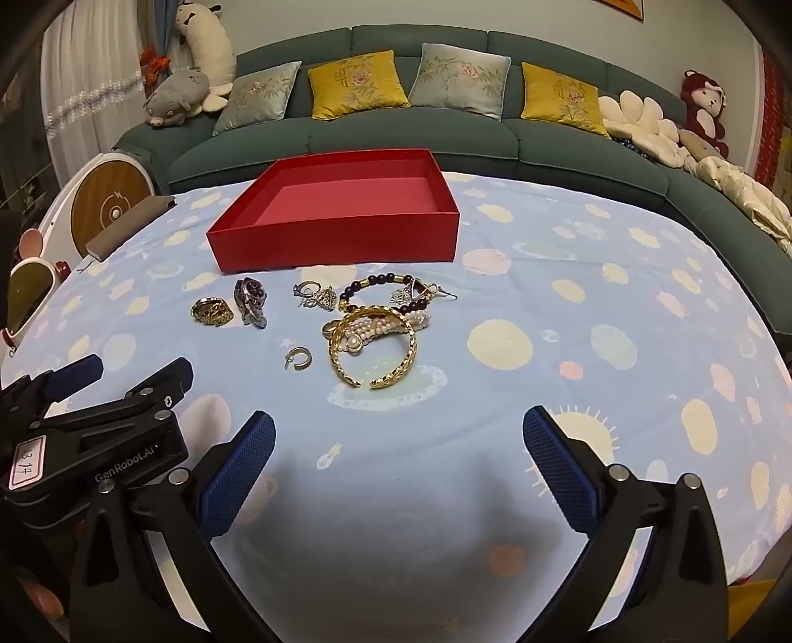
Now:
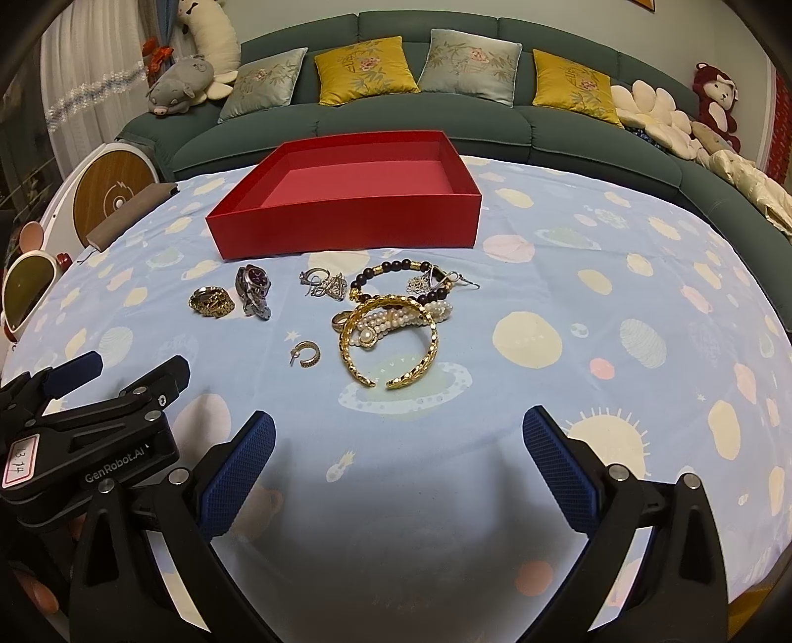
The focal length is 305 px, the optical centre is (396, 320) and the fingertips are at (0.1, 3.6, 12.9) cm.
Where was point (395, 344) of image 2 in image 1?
[378, 349]
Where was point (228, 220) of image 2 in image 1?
[226, 236]
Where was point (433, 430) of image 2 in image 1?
[412, 424]
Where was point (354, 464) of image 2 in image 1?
[341, 454]
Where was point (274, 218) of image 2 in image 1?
[269, 235]
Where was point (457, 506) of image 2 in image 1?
[434, 492]
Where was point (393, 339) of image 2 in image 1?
[377, 345]
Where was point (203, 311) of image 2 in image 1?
[204, 320]
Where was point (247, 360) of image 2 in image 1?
[245, 364]
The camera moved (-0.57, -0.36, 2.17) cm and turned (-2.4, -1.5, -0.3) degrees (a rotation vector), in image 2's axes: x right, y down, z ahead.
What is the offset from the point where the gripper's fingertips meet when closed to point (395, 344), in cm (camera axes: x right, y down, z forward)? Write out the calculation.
In image 1: (378, 349)
Lens distortion: small
With the camera's turn undone = (378, 349) rotated by (2.4, 1.5, 0.3) degrees = (386, 336)
Disparity in x = 386 - 395 = -9 px, too small to triangulate
Depth by eye ~ 18.9 cm
Right of the camera = (x - centre x) * depth / focal length = (395 - 396) * 18.9 / 305 = -0.1 cm
Down from the camera = (y - centre y) * depth / focal length = (344 - 320) * 18.9 / 305 = 1.5 cm
Offset = (right, down, depth) - fingertips = (-0.1, 1.5, 18.9) - (0.1, 3.6, 12.9) = (-0.2, -2.1, 6.0) cm
Between the fingers? no
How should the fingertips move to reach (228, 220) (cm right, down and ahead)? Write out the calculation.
In image 1: (226, 236)
Lens distortion: too large to triangulate
Depth by eye ~ 22.7 cm
Right of the camera ~ -14.7 cm
Down from the camera ~ -8.7 cm
Offset = (right, down, depth) - fingertips = (-14.7, -8.7, 22.7) - (0.1, 3.6, 12.9) = (-14.8, -12.3, 9.8) cm
Between the fingers? no
